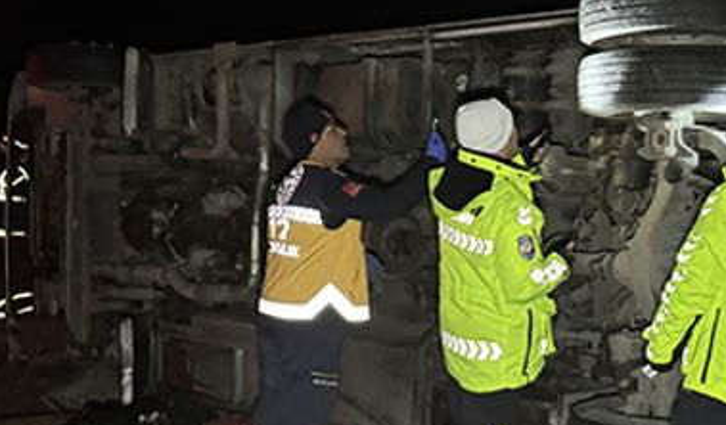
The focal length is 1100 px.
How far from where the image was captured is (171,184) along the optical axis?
755cm

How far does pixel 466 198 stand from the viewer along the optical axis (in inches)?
167

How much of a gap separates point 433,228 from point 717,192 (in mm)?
2623

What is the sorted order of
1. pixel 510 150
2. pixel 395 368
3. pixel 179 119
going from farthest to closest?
pixel 179 119 > pixel 395 368 > pixel 510 150

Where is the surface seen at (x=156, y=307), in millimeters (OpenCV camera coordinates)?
(-1357, 636, 7554)

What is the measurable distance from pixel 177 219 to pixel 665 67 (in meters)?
3.91

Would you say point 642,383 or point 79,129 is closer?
point 642,383

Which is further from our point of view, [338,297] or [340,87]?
[340,87]

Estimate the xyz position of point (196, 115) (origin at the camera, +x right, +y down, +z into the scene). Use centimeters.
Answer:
(-107, -62, 748)

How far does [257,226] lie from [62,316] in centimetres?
188

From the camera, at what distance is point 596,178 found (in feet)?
16.3

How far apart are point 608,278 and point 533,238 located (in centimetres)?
86

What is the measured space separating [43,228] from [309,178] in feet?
11.3

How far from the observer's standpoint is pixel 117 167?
7605 mm

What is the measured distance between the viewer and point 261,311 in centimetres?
513

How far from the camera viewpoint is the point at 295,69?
680 centimetres

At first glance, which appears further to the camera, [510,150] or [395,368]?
[395,368]

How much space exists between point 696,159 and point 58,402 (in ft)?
16.4

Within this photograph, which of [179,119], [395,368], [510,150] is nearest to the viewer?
[510,150]

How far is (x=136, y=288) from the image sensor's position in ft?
24.8

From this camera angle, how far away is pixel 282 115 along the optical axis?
6742 mm

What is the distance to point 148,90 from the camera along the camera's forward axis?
297 inches

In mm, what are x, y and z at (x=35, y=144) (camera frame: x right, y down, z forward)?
(-2187, -448, 7865)
